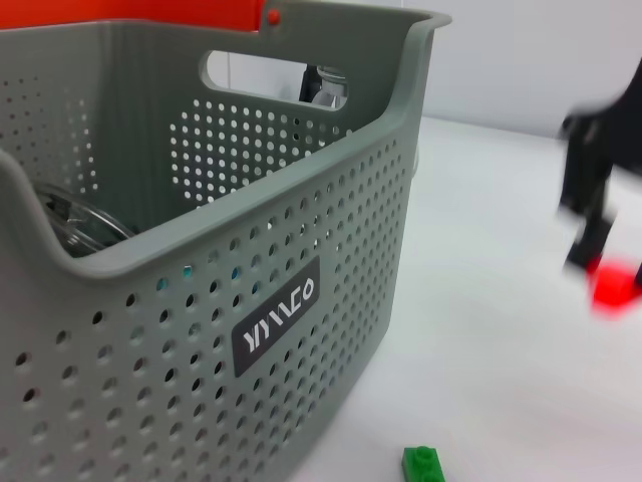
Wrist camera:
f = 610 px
ok so the spot at [390, 386] and the spot at [205, 343], which one is further away from the camera in this shot The spot at [390, 386]
how far is it the spot at [402, 81] to the spot at [205, 343]
[m] A rough figure will do. About 0.15 m
which one is more distant the spot at [150, 254] or the spot at [196, 279] The spot at [196, 279]
In three-dimensional space, how far apart are the spot at [196, 279] and the spot at [150, 254]? [m] A rough figure will do. About 0.03 m
The spot at [478, 252]: how much farther than the spot at [402, 81]? [m] A rough figure will do. About 0.24 m
